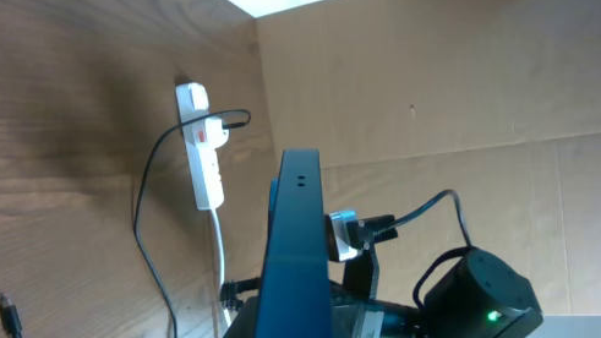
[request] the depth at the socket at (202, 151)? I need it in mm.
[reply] Approximately 635 mm.
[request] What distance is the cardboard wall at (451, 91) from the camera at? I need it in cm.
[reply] About 91.0 cm from the camera.
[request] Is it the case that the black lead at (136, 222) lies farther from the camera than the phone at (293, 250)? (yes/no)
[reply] Yes
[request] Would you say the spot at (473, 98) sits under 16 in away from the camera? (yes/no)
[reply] No
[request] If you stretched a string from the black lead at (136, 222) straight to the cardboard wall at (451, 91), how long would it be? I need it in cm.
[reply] Best guess: 72.7 cm.
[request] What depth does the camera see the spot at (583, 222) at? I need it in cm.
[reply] I'd estimate 85.8 cm.
